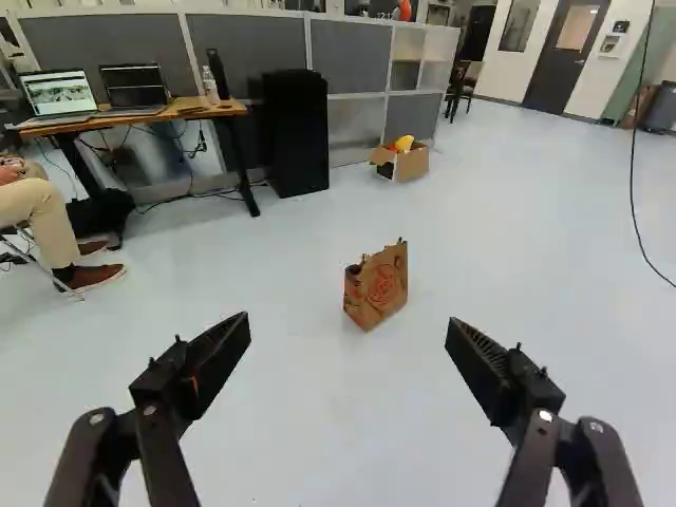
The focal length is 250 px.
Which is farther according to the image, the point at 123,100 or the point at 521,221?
the point at 521,221

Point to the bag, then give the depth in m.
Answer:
(376, 285), 1.100 m

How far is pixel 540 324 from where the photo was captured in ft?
3.909

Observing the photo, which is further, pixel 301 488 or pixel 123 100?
pixel 123 100

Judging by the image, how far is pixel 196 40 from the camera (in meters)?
1.585

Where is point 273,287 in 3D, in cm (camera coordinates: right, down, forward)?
(-39.5, 13.1, 135.1)

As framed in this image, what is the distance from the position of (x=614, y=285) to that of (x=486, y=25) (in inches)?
314.67

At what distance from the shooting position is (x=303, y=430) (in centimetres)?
84.3

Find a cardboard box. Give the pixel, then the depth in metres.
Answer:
[407,162], 2.311 metres

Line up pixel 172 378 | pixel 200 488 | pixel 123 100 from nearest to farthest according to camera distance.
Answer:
1. pixel 172 378
2. pixel 200 488
3. pixel 123 100

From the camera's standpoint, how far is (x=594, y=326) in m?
1.185

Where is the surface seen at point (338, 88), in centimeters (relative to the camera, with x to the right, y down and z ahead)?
(-7.2, -152.3, 218.8)

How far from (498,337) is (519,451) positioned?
1.247m

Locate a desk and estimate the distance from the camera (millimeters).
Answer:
[200, 110], 1285 millimeters

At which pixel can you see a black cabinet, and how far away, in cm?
(295,132), 183.2 cm

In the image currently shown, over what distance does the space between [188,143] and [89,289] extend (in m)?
1.219

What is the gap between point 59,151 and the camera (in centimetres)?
139.2

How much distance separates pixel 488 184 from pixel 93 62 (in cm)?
310.5

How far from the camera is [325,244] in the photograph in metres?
1.647

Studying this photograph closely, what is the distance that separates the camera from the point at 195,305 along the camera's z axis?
124.9cm

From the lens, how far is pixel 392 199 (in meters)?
2.152
